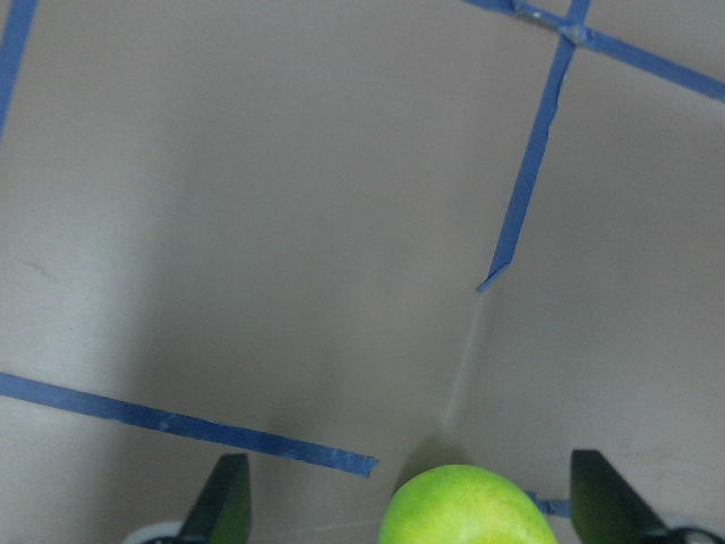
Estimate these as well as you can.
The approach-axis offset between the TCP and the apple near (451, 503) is 5.0 cm.
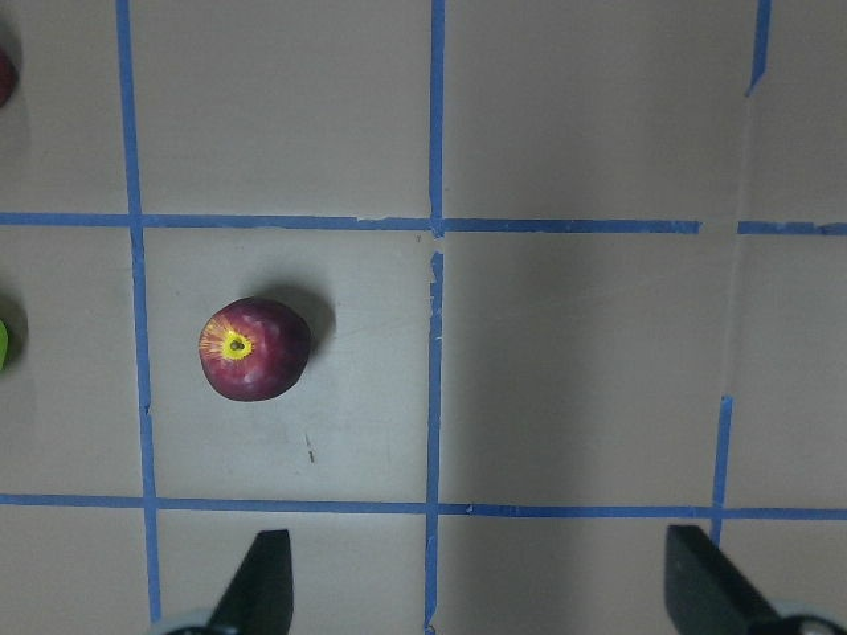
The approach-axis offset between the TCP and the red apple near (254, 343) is 26.7 cm.
